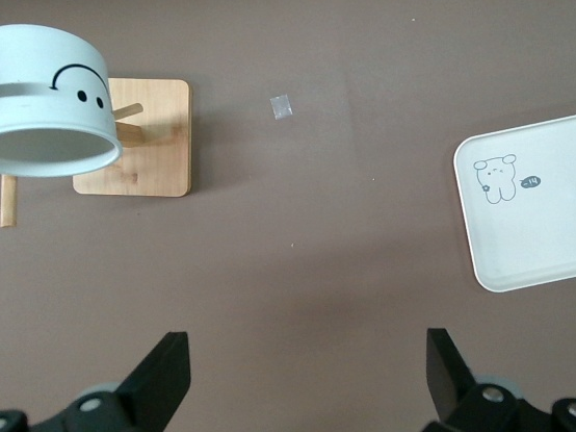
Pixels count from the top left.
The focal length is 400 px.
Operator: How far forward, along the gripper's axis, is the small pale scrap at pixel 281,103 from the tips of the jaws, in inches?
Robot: 15.8 in
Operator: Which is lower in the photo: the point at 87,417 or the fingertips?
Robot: the point at 87,417
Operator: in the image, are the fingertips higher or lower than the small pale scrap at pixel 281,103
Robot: lower
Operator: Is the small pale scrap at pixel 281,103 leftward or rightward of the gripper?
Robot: left
